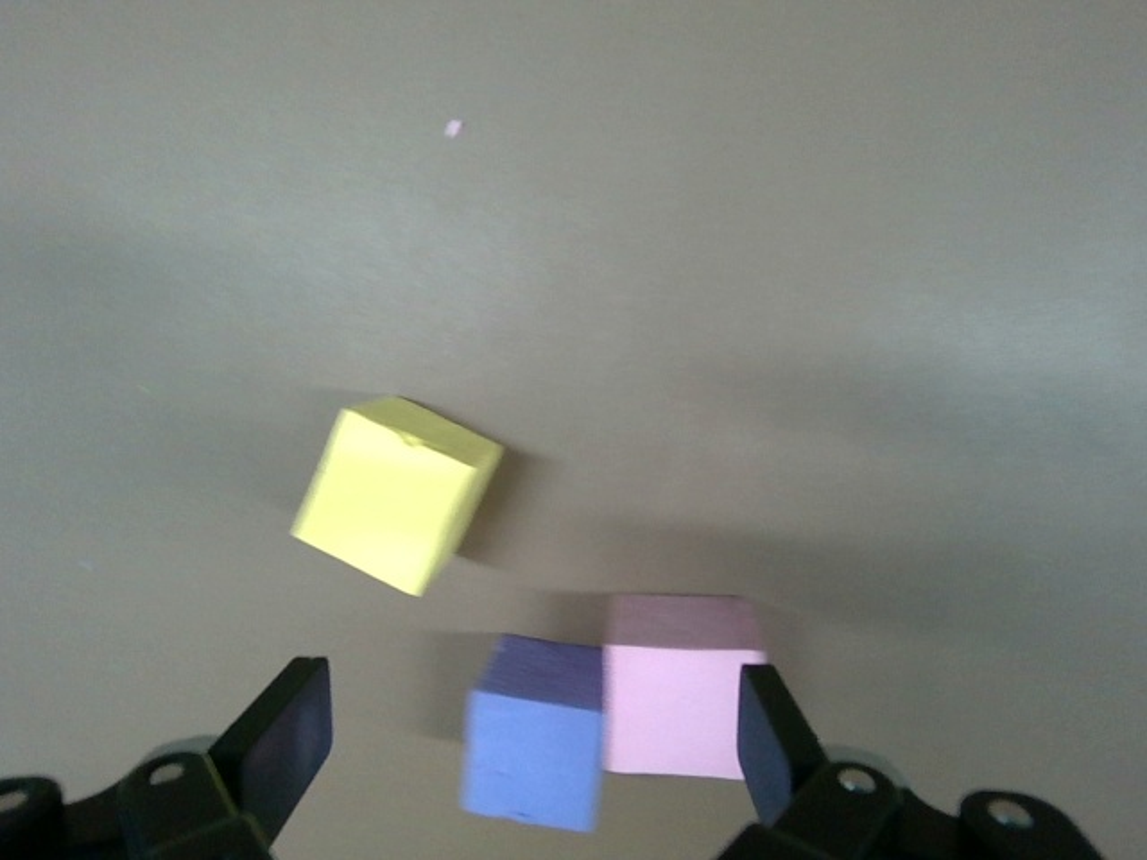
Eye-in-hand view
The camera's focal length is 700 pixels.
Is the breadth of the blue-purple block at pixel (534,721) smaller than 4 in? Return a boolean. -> true
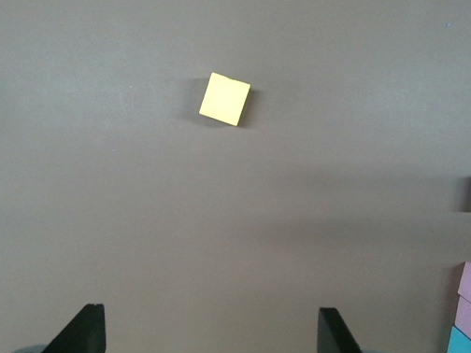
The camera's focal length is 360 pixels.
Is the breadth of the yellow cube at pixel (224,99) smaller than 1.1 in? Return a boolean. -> false
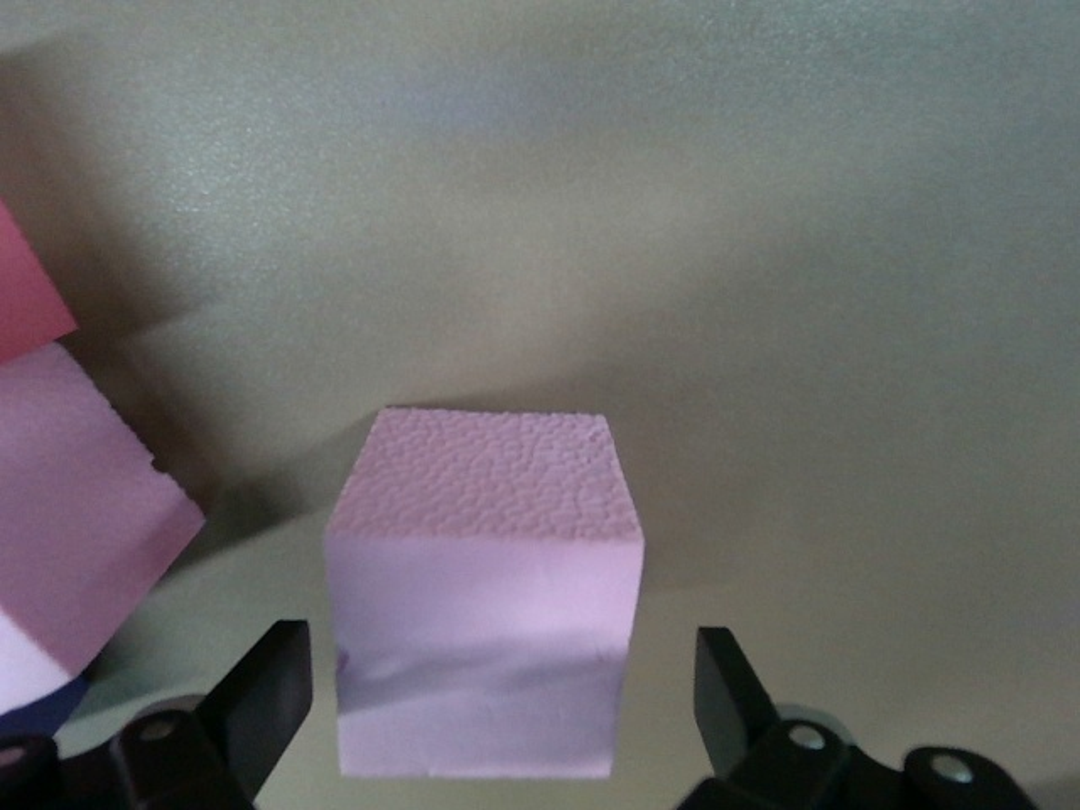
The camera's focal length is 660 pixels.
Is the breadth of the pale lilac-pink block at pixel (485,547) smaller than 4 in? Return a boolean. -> true
